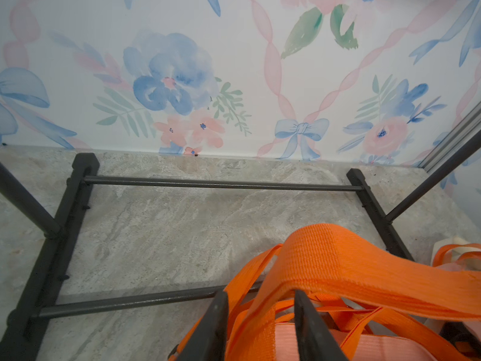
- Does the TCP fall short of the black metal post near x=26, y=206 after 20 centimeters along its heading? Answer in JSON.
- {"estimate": false}
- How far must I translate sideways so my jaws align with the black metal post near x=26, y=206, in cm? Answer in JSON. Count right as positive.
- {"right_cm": -25.9}
